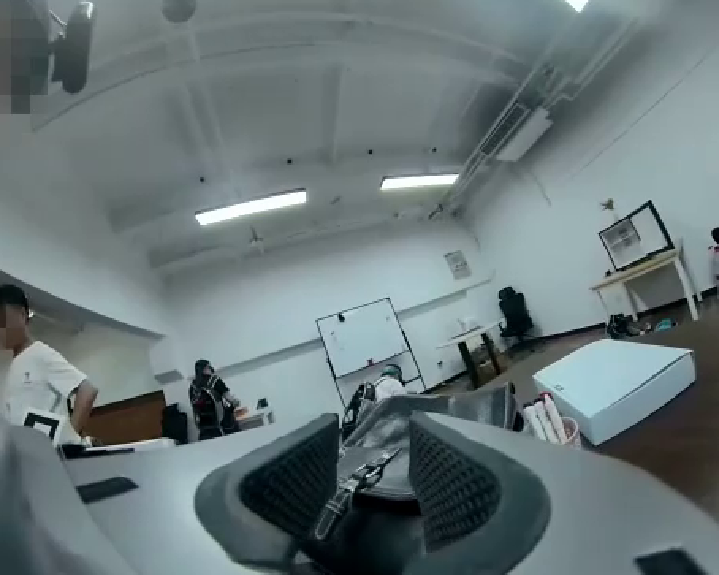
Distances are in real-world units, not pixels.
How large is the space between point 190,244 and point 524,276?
221.01 inches

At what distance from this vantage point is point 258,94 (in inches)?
76.20

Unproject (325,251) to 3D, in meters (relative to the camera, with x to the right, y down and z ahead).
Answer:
(-0.590, -0.630, 4.108)

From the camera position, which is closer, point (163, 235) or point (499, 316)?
point (163, 235)

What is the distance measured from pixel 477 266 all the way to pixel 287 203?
3.775m

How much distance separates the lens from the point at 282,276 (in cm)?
384.2

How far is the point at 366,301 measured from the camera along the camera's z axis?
12.812 ft

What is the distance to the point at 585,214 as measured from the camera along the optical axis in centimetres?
251.0

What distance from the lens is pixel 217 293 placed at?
140.44 inches

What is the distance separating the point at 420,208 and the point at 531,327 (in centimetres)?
298.3

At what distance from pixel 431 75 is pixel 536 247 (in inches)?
120.67

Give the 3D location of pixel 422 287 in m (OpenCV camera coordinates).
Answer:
(1.107, -0.003, 4.150)

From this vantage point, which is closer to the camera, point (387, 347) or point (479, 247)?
point (387, 347)

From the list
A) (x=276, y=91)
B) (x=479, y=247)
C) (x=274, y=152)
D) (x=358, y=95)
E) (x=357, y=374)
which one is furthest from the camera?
(x=479, y=247)

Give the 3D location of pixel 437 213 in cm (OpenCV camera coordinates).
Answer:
(152.0, -146.9, 444.2)

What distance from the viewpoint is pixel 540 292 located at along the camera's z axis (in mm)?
3498

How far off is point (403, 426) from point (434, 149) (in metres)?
3.982

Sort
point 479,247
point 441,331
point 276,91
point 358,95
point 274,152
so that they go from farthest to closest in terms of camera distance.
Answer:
point 479,247 > point 441,331 > point 274,152 > point 358,95 > point 276,91

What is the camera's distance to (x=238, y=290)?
3.648 metres

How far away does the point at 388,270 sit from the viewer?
4.163m

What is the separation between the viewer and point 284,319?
142.37 inches

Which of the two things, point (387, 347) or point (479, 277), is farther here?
point (479, 277)

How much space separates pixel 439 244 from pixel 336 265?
208.1cm
